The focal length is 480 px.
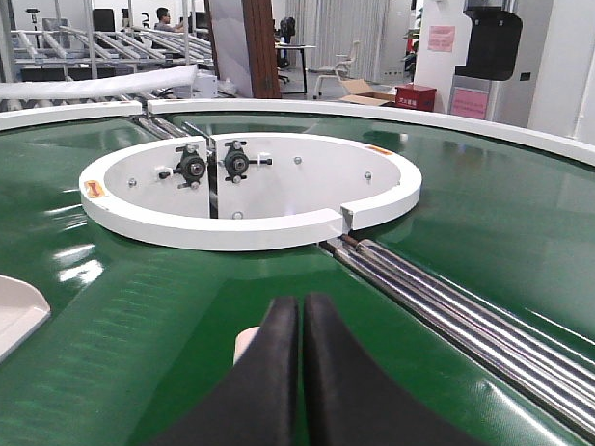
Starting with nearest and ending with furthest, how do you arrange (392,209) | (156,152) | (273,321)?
(273,321), (392,209), (156,152)

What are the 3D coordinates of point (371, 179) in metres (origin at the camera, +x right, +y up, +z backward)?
(0.168, 0.099, -1.081)

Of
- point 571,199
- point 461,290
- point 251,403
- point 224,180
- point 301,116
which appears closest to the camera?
point 251,403

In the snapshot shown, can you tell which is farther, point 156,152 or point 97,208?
point 156,152

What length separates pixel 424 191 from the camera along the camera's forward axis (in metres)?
0.962

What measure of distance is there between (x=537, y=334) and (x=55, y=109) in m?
1.383

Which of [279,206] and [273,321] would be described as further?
[279,206]

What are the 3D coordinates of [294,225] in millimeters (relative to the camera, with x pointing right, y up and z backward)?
(-4, -4, -679)

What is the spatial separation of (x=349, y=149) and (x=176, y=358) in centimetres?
77.2

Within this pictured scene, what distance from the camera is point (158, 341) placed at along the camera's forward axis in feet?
1.615

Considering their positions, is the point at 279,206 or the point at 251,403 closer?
the point at 251,403

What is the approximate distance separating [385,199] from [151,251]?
374 mm

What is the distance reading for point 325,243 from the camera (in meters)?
0.714

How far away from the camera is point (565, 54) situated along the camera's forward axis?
129.02 inches

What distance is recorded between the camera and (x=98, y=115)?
58.26 inches

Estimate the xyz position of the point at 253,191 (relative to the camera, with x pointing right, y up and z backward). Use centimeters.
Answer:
(-11.4, 8.2, -122.0)

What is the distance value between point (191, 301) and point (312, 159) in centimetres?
69.1

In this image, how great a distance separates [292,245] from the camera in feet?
2.245

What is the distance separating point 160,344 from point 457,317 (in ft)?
1.071

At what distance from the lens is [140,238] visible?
27.04 inches

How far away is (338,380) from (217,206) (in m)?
1.145

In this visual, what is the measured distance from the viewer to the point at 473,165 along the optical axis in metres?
1.150

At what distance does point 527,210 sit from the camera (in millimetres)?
877
